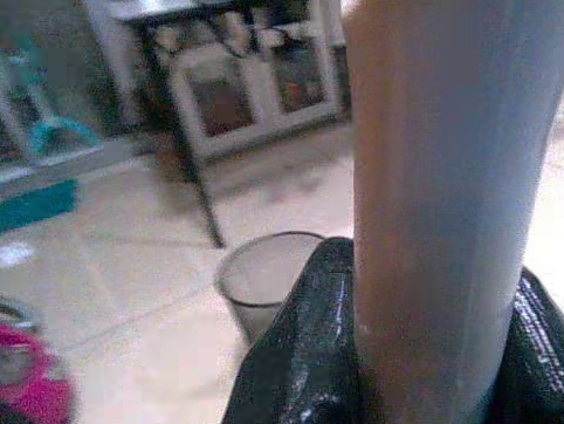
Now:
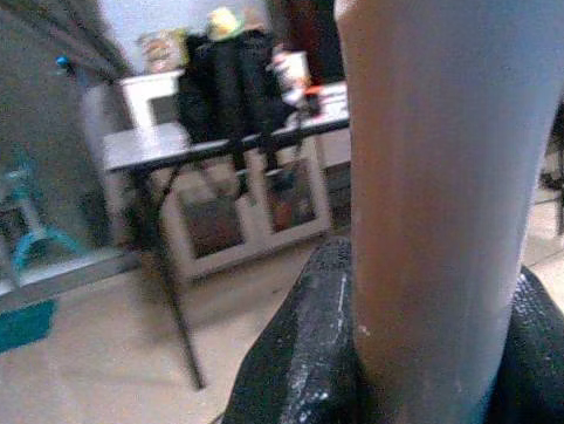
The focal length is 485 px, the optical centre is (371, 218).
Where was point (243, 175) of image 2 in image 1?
[253, 30]
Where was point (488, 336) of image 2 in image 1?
on the gripper
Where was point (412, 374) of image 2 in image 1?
on the gripper
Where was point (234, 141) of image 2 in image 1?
out of view
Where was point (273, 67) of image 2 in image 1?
out of view
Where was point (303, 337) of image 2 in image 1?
on the gripper
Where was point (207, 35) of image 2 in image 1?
out of view
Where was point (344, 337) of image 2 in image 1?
on the gripper
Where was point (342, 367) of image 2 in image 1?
on the gripper
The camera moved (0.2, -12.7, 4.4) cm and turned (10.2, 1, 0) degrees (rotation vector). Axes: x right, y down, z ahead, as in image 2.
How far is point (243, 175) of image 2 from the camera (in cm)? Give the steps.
Match in image 1: (253, 30)
Lens distortion: small
Corrected for the turn = (253, 30) rotated by (-10.2, -1, 0) degrees = (250, 123)
Disparity in y = 123 - 175 = -52 px
Pixels from centre = 123 - 218 = -95 px
Depth = (focal length * move down - pixels from centre * move ahead) / disparity = (485 * (-12.7) - (-95) * 4.4) / (-52) = (-6159.5 - (-418)) / (-52) = -5741.5 / (-52) = 110.4 cm
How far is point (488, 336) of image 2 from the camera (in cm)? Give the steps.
Match in image 1: it moves with the camera, so can't triangulate
Depth ~ 5.8 cm
